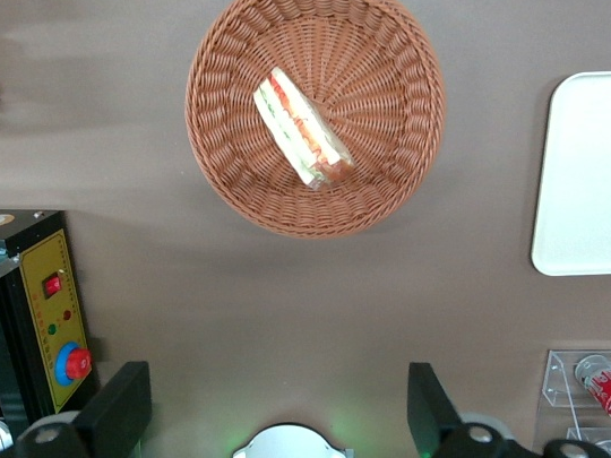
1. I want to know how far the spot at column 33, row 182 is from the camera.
60.0 cm or so.
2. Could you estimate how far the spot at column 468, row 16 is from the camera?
I'd estimate 50.6 cm.
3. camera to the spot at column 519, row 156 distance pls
The spot at column 519, row 156 sits about 55.5 cm away.
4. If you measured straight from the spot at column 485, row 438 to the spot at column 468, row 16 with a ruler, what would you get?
Straight line: 52.4 cm.
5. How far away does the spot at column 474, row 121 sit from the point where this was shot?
Looks like 54.4 cm.
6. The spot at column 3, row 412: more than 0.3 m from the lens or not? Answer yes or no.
Yes.
